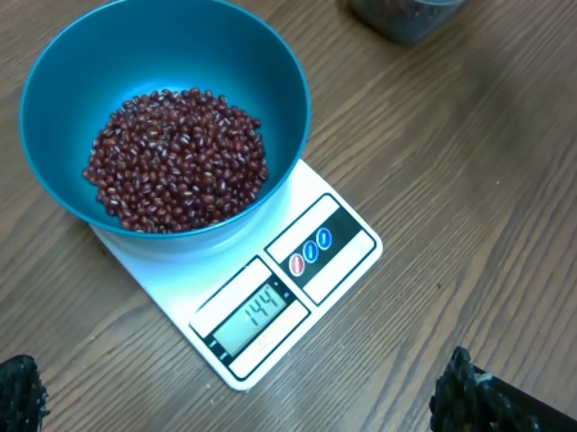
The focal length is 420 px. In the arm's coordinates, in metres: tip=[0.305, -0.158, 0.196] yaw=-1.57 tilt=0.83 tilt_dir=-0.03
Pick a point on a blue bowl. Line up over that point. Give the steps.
Blue bowl: pixel (67, 77)
Going straight down, the gripper lands at: (235, 389)
Offset right in the image ≈ -0.112 m
Offset up in the image ≈ 0.185 m
Image right, in the arm's axes = (cos(yaw), sin(yaw)) = (cos(-1.57), sin(-1.57)) = (0.001, -1.000)
Image up, in the arm's axes = (-sin(yaw), cos(yaw)) = (1.000, 0.001)
Move = offset right × image right + offset up × image up = -0.112 × (0.001, -1.000) + 0.185 × (1.000, 0.001) = (0.185, 0.112) m
Goal = tip + move = (0.305, -0.158) + (0.185, 0.112) = (0.490, -0.046) m
Length of the move = √(0.185² + 0.112²) = 0.216 m
Lined up before the move (within 0.02 m)? 0.216 ≥ 0.02, so no
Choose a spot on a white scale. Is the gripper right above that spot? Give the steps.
White scale: pixel (342, 262)
Going straight down, the gripper lands at: (235, 389)
Offset right in the image ≈ 0.076 m
Offset up in the image ≈ 0.087 m
Image right, in the arm's axes = (cos(yaw), sin(yaw)) = (cos(-1.57), sin(-1.57)) = (0.001, -1.000)
Image up, in the arm's axes = (-sin(yaw), cos(yaw)) = (1.000, 0.001)
Move = offset right × image right + offset up × image up = 0.076 × (0.001, -1.000) + 0.087 × (1.000, 0.001) = (0.087, -0.076) m
Goal = tip + move = (0.305, -0.158) + (0.087, -0.076) = (0.392, -0.234) m
Length of the move = √(0.087² + (-0.076)²) = 0.116 m
Lined up (within 0.02 m)? 0.116 ≥ 0.02, so no
